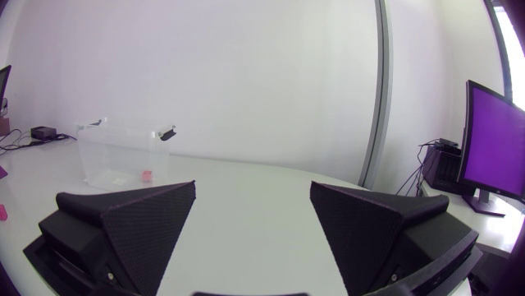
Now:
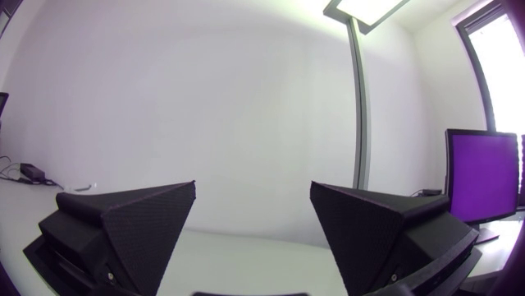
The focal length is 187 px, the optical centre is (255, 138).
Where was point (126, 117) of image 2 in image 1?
[136, 51]
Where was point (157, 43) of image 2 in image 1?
out of view
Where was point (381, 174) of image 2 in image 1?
[400, 114]
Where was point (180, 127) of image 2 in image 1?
[193, 52]
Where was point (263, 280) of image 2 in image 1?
[282, 206]
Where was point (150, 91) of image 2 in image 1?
[160, 21]
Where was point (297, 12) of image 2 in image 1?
out of view
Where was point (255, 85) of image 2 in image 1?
[272, 8]
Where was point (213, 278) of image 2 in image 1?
[229, 203]
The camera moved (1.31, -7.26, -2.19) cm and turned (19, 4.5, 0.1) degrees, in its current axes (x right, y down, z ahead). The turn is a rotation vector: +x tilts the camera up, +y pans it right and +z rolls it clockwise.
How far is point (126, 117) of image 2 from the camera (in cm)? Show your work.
In image 1: (136, 51)
Lens distortion: too large to triangulate
Estimated depth ≈ 74.2 cm
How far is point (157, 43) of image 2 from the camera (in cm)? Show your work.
In image 1: out of view, so can't triangulate
Estimated depth ≈ 81.3 cm
